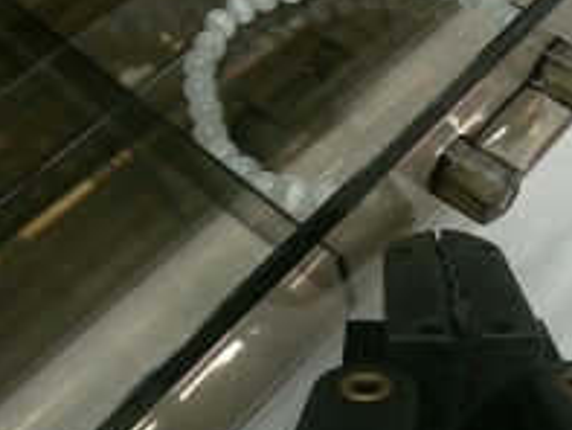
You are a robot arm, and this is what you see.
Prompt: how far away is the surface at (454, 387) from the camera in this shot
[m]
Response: 0.071 m

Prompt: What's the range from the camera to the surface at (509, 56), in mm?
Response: 95 mm

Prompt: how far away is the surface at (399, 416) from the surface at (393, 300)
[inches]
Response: 0.8 in

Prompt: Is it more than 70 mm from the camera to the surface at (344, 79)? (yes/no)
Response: yes

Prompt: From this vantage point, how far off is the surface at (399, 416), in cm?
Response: 6.3 cm

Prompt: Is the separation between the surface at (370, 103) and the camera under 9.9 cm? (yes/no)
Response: no

